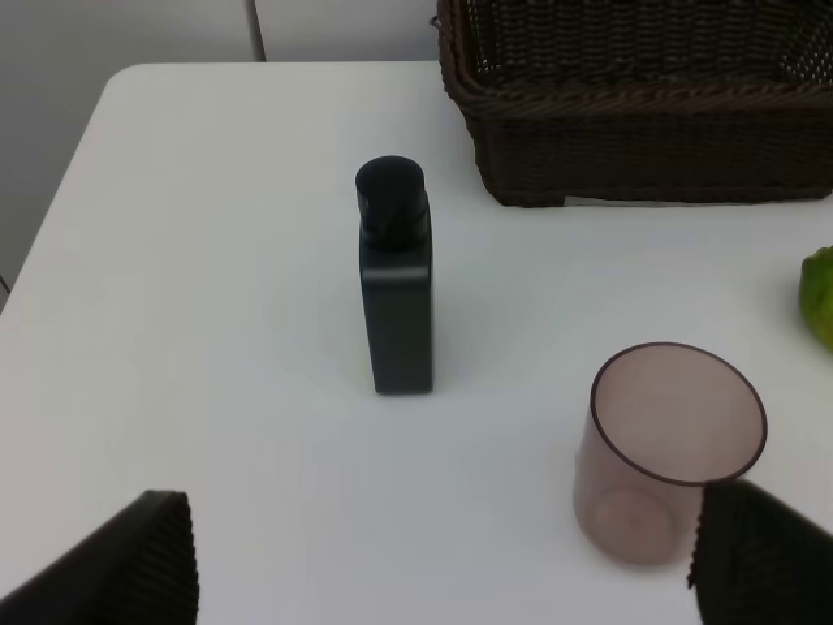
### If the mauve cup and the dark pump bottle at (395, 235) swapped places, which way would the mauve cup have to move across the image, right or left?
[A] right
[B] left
B

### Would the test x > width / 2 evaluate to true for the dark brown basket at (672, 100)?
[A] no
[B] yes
B

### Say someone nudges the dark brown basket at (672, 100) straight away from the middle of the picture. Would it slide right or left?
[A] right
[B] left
A

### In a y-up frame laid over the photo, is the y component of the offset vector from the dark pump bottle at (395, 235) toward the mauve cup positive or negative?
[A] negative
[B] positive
A

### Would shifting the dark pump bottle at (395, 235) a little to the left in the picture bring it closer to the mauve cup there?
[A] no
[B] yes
A

